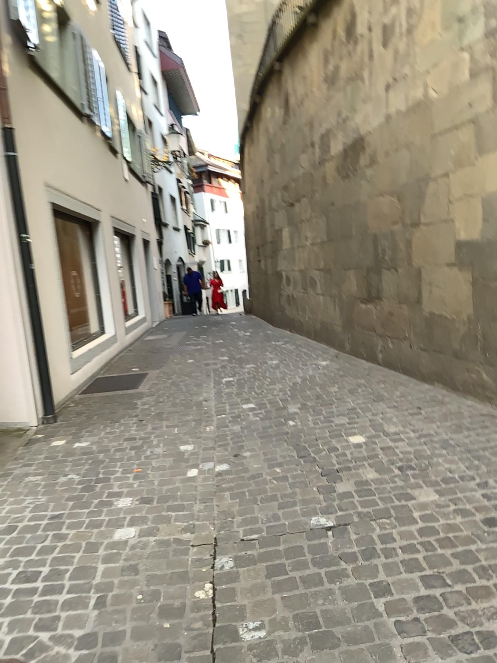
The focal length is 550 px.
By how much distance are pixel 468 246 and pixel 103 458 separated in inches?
115

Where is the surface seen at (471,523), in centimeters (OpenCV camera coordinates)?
(95, 84, 234)

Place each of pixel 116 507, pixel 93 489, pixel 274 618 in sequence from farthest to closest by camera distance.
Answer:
pixel 93 489, pixel 116 507, pixel 274 618

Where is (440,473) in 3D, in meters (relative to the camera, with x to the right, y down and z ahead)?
(0.98, 0.76, 2.82)

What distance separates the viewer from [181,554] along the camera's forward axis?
94.9 inches

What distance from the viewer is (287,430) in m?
3.82

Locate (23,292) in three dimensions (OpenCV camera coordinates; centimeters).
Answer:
(-189, -27, 467)

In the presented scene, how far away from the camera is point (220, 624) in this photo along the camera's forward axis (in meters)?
1.94

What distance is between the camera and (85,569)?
92.3 inches

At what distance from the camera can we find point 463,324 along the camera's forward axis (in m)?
4.04

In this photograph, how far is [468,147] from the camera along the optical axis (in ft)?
12.5

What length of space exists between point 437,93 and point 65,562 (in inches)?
154

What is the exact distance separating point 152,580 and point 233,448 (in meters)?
1.45

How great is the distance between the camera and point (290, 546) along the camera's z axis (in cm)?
236

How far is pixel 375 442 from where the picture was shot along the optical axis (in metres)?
3.34

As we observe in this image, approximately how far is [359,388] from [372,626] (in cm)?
278

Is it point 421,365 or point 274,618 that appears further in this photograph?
point 421,365

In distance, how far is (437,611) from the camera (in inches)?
72.8

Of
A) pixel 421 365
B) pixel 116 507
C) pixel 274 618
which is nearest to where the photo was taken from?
pixel 274 618

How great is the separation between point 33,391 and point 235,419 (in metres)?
1.75

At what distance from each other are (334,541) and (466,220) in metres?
2.56

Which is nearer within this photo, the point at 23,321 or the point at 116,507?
the point at 116,507
